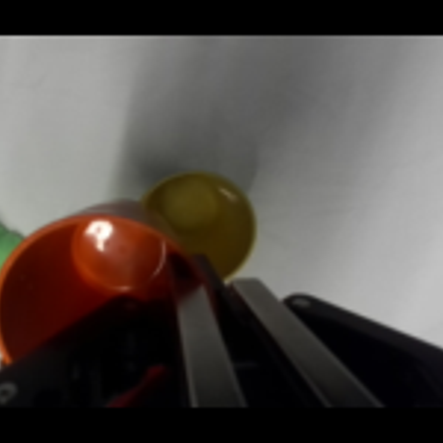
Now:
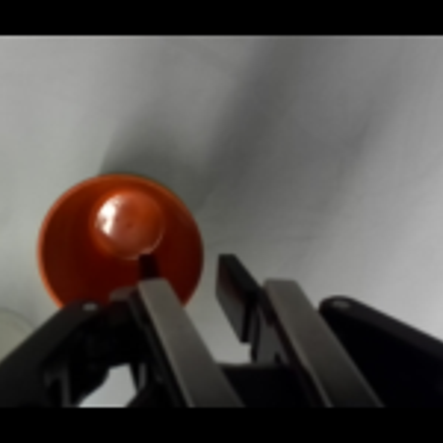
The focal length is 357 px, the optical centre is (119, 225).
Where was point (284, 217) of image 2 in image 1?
[326, 190]
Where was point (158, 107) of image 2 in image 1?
[203, 103]
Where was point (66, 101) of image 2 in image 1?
[120, 106]
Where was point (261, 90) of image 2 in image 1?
[297, 77]
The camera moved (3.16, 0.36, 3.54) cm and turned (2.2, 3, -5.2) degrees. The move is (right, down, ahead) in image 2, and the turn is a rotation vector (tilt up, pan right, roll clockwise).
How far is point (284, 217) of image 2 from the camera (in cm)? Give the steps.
Match in image 1: (326, 190)
Lens distortion: small
Without the rotation = (326, 190) rotated by (-2.2, -3, 5.2) degrees = (303, 222)
Shift in x = 303 - 284 = 19 px
Pixels from centre = 303 - 119 = 184 px
Depth = (focal length · move right - pixels from centre · move ahead) / shift = (357 · 3.16 - 184 · 3.54) / 19 = (1128.12 - 651.36) / 19 = 476.76 / 19 = 25.1 cm
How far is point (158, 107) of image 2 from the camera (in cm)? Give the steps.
Match in image 1: (203, 103)
Lens distortion: small
Without the rotation = (203, 103) rotated by (-2.2, -3, 5.2) degrees = (192, 126)
Shift in x = 192 - 158 = 34 px
Pixels from centre = 192 - 119 = 73 px
Depth = (focal length · move right - pixels from centre · move ahead) / shift = (357 · 3.16 - 73 · 3.54) / 34 = (1128.12 - 258.42) / 34 = 869.7 / 34 = 25.6 cm
